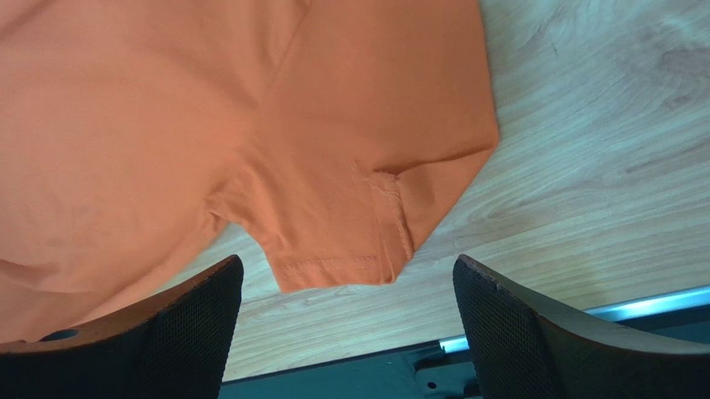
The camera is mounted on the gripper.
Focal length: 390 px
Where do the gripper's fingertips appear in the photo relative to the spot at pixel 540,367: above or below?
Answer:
Above
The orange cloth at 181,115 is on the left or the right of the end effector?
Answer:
Left
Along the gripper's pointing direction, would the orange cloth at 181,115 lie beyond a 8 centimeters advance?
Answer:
Yes
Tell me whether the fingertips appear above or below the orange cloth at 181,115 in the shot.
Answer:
Below
